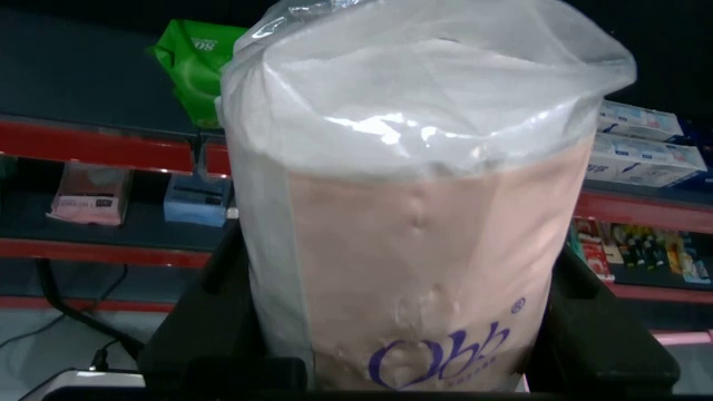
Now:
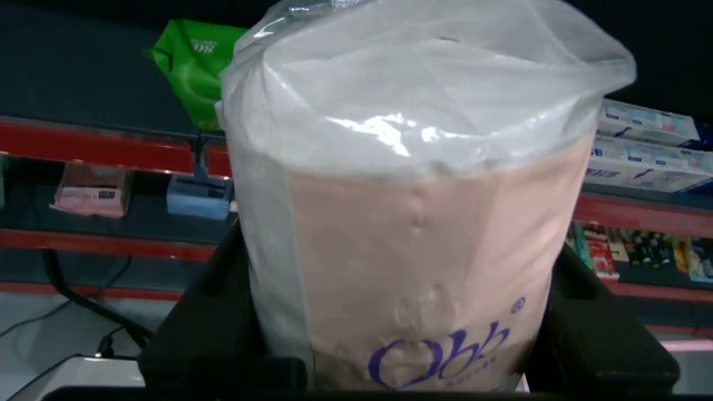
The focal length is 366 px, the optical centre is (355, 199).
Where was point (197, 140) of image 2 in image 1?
[196, 139]
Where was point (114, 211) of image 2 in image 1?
[111, 219]
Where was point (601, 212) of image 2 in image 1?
[594, 207]
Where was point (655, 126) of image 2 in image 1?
[640, 122]
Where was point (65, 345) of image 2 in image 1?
[57, 360]
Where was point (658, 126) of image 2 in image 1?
[643, 122]
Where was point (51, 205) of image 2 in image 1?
[48, 214]
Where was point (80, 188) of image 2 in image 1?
[77, 197]
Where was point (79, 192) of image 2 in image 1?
[76, 200]
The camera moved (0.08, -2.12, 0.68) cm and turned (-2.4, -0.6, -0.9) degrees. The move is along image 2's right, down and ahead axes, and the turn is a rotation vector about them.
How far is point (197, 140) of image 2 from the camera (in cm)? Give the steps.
In image 1: (196, 139)
Lens distortion: small
Corrected for the turn = (196, 139) rotated by (2.4, 0.6, 0.9) degrees = (200, 121)
Parallax in y = 121 - 140 = -19 px
Pixels from centre = 121 - 199 = -78 px
Depth = (focal length · move down - pixels from centre · move ahead) / parallax = (366 · (-2.12) - (-78) · 0.68) / (-19) = (-775.92 - (-53.04)) / (-19) = -722.88 / (-19) = 38.0 cm
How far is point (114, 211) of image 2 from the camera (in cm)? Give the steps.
In image 1: (111, 219)
Lens distortion: small
Corrected for the turn = (111, 219) rotated by (2.4, 0.6, 0.9) degrees = (117, 200)
Parallax in y = 200 - 211 = -11 px
Pixels from centre = 200 - 199 = 1 px
Depth = (focal length · move down - pixels from centre · move ahead) / parallax = (366 · (-2.12) - 1 · 0.68) / (-11) = (-775.92 - 0.68) / (-11) = -776.6 / (-11) = 70.6 cm
